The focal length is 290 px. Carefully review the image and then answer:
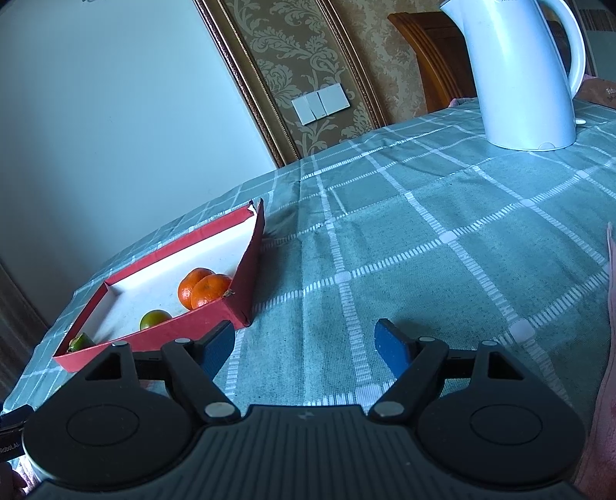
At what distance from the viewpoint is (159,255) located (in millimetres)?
394

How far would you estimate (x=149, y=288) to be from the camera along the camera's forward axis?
371 mm

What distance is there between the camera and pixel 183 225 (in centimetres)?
61.0

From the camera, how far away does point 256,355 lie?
0.191m

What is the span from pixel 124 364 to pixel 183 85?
941 millimetres

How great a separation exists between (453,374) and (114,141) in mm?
1038

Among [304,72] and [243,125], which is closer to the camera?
[304,72]

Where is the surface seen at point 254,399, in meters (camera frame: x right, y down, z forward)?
(-0.031, 0.086, 0.159)

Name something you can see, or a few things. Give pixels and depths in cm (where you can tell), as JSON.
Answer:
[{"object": "tray", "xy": [246, 269], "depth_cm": 25.0}, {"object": "white kettle", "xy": [524, 73]}]

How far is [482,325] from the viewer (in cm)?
13.4

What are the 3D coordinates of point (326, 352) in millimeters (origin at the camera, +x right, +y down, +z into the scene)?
(13, 58, 169)

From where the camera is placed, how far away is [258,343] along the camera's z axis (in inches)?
7.86

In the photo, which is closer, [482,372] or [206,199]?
[482,372]

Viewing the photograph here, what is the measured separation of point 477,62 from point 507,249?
271 millimetres

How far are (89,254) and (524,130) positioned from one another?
1.237 meters

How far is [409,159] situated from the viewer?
0.370 m

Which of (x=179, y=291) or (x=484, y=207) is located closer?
(x=484, y=207)

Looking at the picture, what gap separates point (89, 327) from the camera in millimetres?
344
